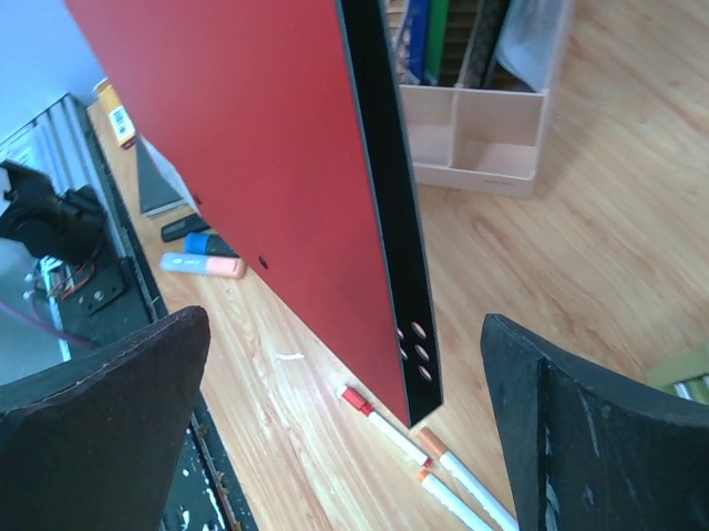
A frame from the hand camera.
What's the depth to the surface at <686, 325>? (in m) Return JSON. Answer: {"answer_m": 0.411}
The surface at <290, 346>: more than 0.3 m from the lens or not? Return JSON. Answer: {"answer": true}
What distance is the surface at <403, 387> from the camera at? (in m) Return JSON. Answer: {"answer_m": 0.179}
